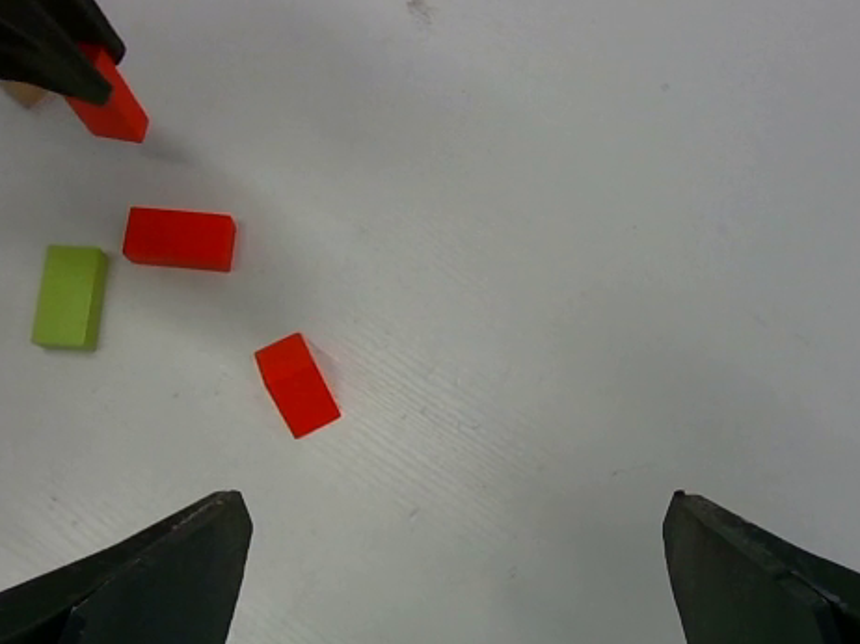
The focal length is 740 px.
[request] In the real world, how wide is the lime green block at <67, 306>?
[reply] around 2.8 cm
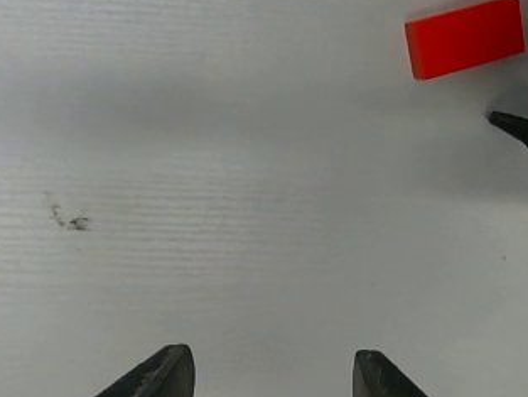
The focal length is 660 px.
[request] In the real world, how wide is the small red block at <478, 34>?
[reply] around 2.4 cm
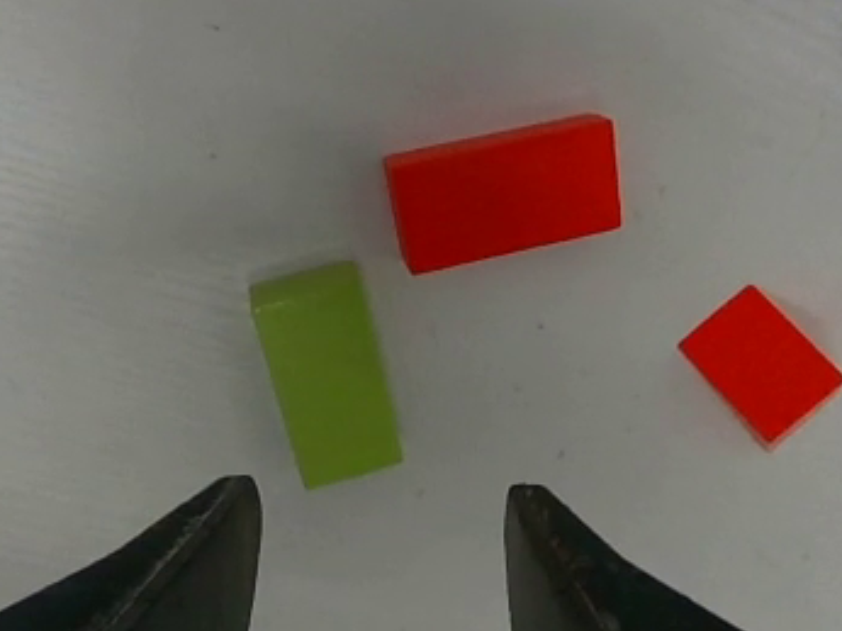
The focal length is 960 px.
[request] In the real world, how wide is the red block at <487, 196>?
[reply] around 2.6 cm
